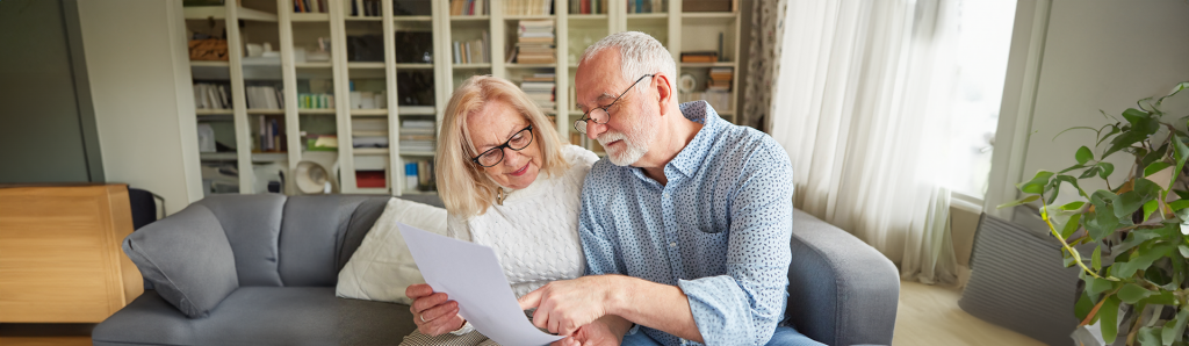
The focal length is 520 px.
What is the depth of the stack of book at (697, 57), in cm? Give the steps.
Endpoints: (680, 57), (718, 57)
Actual span ≈ 25.6 cm
Span in the image = 718 − 680 = 38 px
Depth = focal length × actual span ÷ span in the image = 520 × 25.6 ÷ 38 = 350.3 cm
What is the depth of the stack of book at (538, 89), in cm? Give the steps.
Endpoints: (545, 73), (545, 109)
Actual span ≈ 25.2 cm
Span in the image = 109 − 73 = 36 px
Depth = focal length × actual span ÷ span in the image = 520 × 25.2 ÷ 36 = 364.0 cm
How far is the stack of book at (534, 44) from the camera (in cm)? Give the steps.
Endpoints: (535, 19), (535, 64)
Actual span ≈ 30.1 cm
Span in the image = 64 − 19 = 45 px
Depth = focal length × actual span ÷ span in the image = 520 × 30.1 ÷ 45 = 347.8 cm
